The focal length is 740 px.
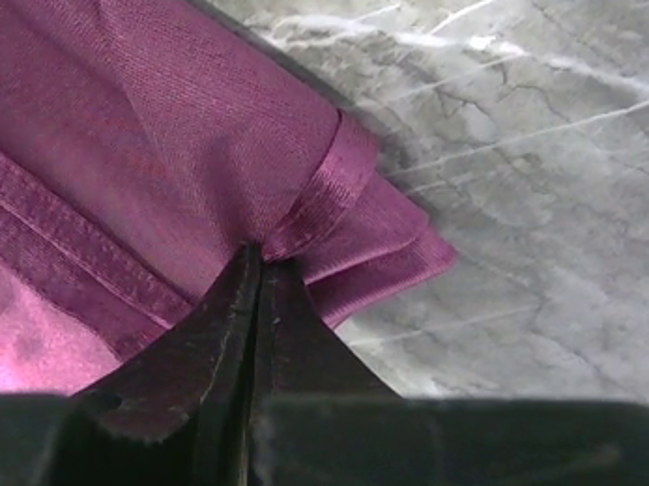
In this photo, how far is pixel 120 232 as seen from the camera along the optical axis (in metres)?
0.150

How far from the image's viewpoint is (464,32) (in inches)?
4.58

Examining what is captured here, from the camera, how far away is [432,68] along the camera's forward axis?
12.1cm

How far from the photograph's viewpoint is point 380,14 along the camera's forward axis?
118 mm

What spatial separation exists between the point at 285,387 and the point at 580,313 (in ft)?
0.275

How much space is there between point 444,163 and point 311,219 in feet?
0.085

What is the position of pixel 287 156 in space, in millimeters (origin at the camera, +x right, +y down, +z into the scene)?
(-6, -15, 124)

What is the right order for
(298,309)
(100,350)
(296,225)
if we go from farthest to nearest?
1. (100,350)
2. (296,225)
3. (298,309)

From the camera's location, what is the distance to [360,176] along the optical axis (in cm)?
12.5

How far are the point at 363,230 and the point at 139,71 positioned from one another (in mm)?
47

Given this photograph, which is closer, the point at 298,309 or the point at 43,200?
the point at 298,309

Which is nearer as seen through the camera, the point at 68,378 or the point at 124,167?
the point at 124,167

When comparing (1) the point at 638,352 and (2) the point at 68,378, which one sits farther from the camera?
(2) the point at 68,378

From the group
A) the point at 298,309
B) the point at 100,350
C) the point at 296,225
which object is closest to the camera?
the point at 298,309

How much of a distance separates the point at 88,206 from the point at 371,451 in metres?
0.127

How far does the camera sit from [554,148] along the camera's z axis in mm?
126

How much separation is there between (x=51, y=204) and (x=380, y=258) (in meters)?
0.069

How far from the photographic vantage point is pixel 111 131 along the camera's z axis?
134 mm

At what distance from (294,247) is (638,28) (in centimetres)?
6.7

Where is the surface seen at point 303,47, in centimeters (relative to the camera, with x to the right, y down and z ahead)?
(-0.4, -3.4, 12.4)

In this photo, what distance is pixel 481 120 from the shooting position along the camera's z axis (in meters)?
0.125

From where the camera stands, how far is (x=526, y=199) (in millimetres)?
133

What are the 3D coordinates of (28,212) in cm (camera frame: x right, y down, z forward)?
(-6.2, -0.6, 15.1)
